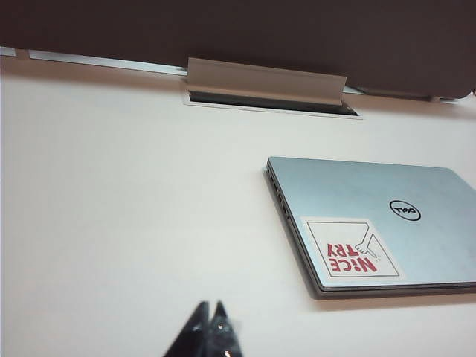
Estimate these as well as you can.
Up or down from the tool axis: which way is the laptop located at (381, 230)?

Down

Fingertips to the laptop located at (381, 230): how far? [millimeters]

Approx. 350 millimeters

